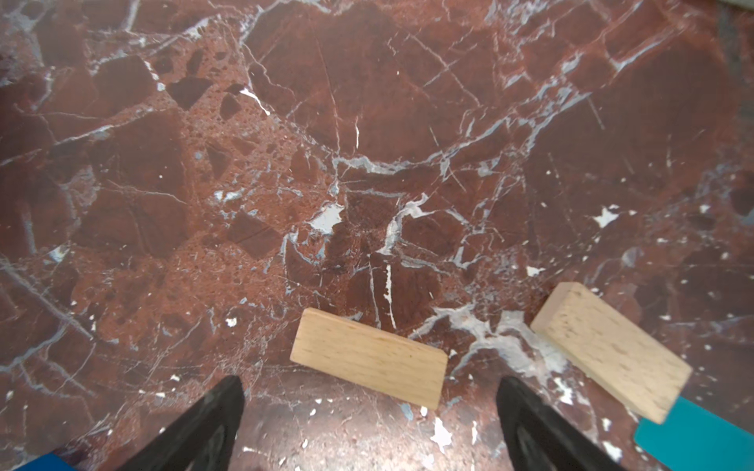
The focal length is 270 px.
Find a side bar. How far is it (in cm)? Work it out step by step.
Position in the image: (612, 350)
Edges: (591, 378), (633, 323)
Size in pixels = sqrt((633 - 591)**2 + (378 - 323)**2) = 69 px
Real size ~ 3.2 cm
Distance from the camera = focal length * real size / size in pixels = 270 * 3.2 / 69 = 12.5 cm
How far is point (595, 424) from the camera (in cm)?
13.3
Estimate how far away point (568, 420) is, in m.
0.13
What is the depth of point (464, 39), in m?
0.17
